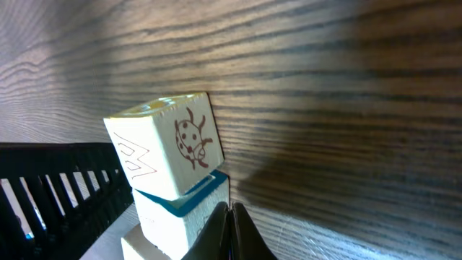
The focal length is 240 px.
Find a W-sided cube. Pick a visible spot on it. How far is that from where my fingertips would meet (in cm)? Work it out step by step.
Where the fingertips would meet: at (228, 214), depth ≈ 9.5 cm
W-sided cube: at (162, 132), depth ≈ 7.6 cm
Forward = object depth - fingertip depth = 7.6 - 9.5 = -1.9 cm
Right of the fingertips ≈ -2.1 cm
Down from the fingertips ≈ -3.4 cm
Total distance = √(forward² + right² + down²) = √((-1.9)² + (-2.1)² + (-3.4)²) = 4.4 cm
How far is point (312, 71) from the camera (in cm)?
6.6
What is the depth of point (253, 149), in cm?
8.9
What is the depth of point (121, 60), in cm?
11.8
